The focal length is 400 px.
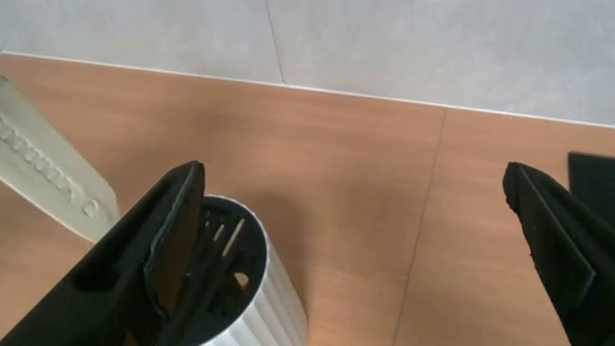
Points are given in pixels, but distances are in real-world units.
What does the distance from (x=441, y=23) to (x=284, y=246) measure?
381 millimetres

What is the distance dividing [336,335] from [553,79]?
463 millimetres

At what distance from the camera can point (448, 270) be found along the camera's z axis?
480mm

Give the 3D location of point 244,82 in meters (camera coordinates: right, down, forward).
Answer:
(-0.122, -0.174, 0.788)

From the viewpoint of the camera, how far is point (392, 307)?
0.467 metres

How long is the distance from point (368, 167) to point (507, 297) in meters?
0.256

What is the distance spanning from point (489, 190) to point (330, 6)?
0.355 meters

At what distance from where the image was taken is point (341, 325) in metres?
0.464

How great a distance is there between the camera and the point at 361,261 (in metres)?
0.510

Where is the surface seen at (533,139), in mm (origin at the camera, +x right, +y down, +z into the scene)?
(332, -50, 574)

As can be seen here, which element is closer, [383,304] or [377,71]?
[383,304]

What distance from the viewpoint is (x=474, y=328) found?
0.434m

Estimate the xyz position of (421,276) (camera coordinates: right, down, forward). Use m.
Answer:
(0.140, 0.128, 0.483)

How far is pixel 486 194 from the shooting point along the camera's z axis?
1.743 feet

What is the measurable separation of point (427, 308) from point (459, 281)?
52mm

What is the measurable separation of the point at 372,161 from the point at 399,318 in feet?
0.781

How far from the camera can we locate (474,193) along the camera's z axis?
537mm

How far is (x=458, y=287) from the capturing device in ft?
1.525

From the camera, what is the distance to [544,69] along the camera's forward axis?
551 millimetres
